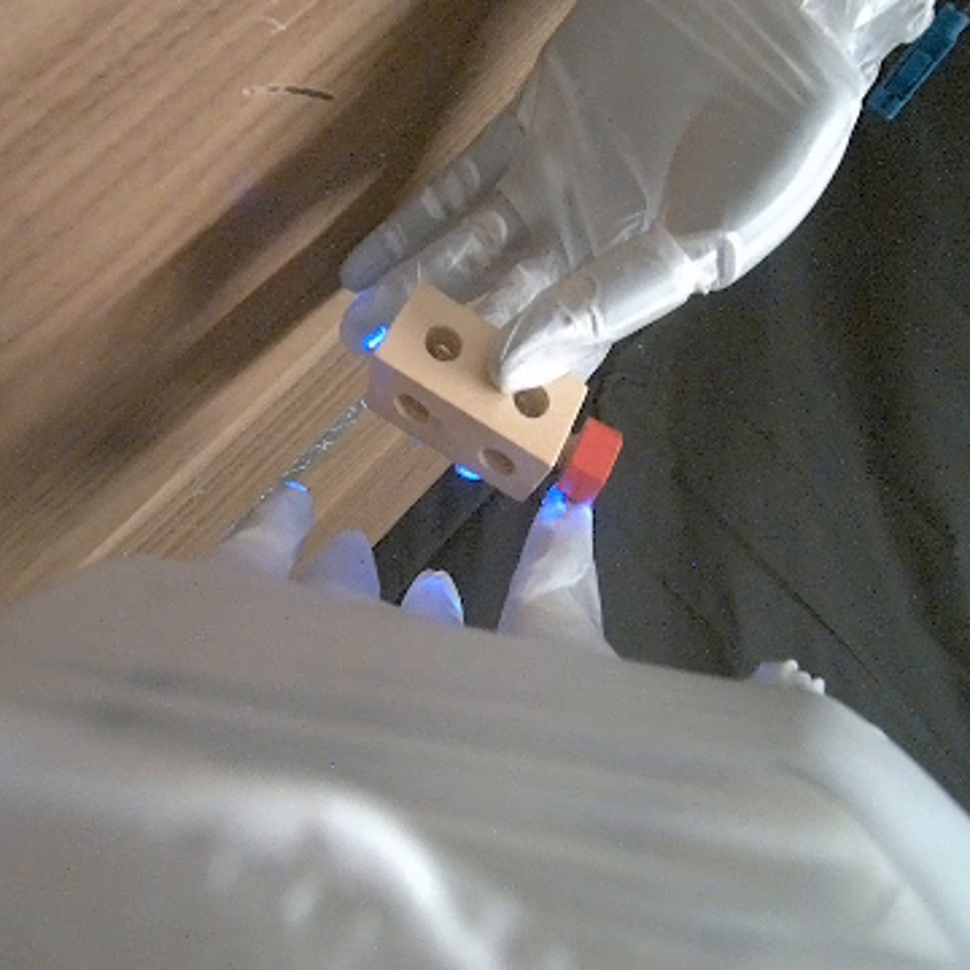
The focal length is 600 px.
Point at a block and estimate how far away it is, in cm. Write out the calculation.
Position in the image: (499, 432)
Opposite edges: (386, 337), (561, 449)
Span in the image = sqrt((561 - 386)^2 + (449 - 337)^2) = 208 px
True span: about 6.2 cm
Distance from the camera = focal length * true span / span in the image = 600 * 6.2 / 208 = 17.9 cm
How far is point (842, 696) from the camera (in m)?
0.61
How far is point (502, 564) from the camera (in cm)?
62.4
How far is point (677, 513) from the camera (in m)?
0.65
